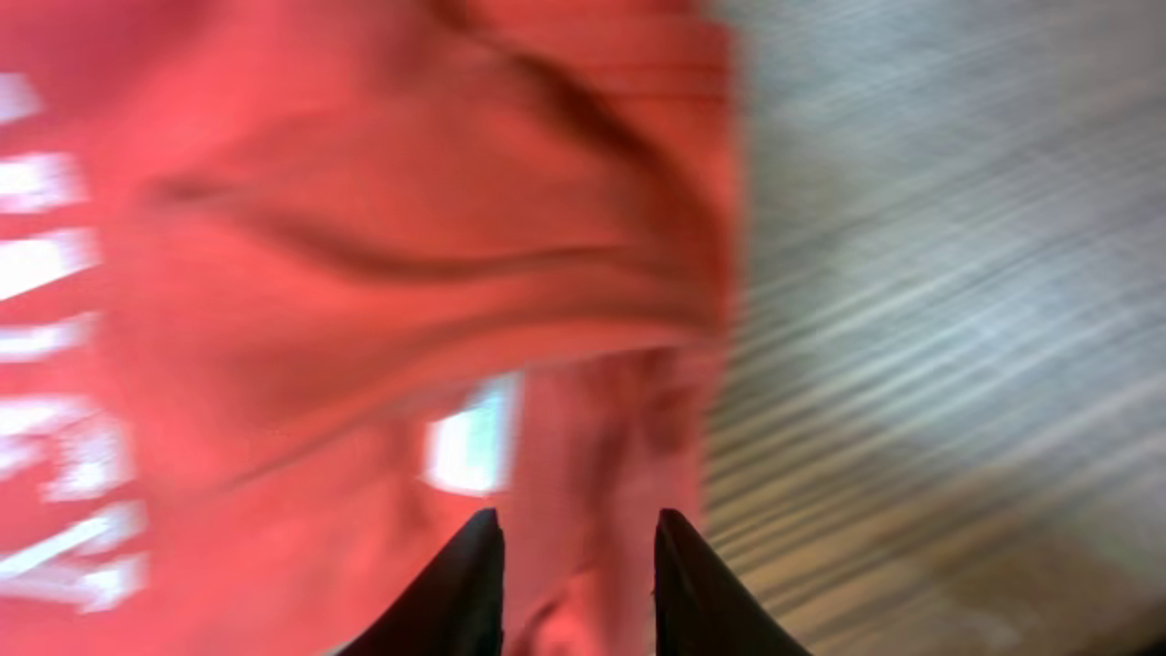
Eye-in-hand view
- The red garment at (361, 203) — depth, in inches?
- 6.2 inches.
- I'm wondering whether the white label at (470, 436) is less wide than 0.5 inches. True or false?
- False.
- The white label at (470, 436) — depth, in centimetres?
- 17.2 centimetres.
